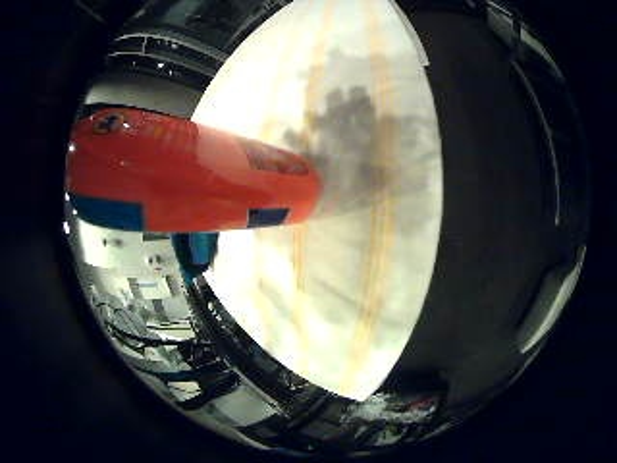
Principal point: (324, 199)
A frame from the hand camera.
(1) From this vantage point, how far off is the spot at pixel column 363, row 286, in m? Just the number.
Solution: 0.094
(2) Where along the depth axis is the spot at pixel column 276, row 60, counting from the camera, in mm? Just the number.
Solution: 174
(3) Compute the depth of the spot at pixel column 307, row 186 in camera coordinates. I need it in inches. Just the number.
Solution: 4.0
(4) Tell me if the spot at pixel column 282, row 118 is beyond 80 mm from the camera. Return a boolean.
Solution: True
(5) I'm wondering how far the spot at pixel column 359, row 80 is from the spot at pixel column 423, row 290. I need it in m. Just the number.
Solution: 0.172
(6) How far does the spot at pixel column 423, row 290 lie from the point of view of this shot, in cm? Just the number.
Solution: 7.4
